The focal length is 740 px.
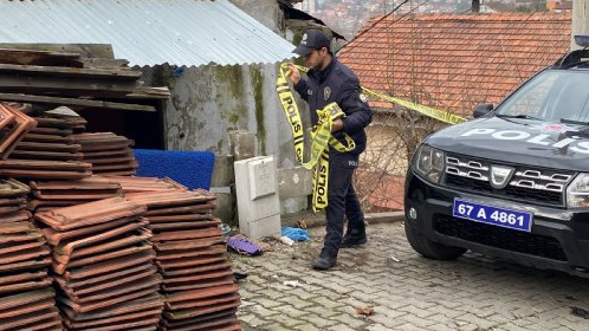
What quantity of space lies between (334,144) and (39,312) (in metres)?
3.30

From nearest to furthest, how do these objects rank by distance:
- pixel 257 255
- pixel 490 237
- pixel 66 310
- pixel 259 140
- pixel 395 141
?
pixel 66 310, pixel 490 237, pixel 257 255, pixel 259 140, pixel 395 141

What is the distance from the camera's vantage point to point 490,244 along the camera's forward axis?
18.9 ft

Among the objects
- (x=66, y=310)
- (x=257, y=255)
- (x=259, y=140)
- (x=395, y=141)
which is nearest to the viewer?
(x=66, y=310)

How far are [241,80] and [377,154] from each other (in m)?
5.09

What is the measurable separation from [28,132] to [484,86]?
1556 cm

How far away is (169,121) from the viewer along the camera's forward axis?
8.34 meters

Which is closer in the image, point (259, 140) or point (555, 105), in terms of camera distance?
point (555, 105)

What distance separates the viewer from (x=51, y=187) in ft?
13.6

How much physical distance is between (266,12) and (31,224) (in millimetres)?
5788

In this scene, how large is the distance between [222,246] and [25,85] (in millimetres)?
1472

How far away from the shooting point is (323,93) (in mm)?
6509

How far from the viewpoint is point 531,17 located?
20.5 meters

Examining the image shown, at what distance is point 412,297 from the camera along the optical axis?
5.98 meters

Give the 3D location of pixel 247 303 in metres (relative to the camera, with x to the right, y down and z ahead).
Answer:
(-0.37, 1.09, 5.79)

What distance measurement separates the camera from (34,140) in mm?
4109

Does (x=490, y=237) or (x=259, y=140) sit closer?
(x=490, y=237)

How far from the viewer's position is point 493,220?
5598mm

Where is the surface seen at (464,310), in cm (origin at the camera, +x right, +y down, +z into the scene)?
(133, 114, 573)

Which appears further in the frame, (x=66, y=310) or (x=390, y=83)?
(x=390, y=83)

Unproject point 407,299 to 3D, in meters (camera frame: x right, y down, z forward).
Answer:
(0.92, 1.09, 5.92)

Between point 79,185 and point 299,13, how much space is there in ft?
19.0

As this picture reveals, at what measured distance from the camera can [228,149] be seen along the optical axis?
8704 mm
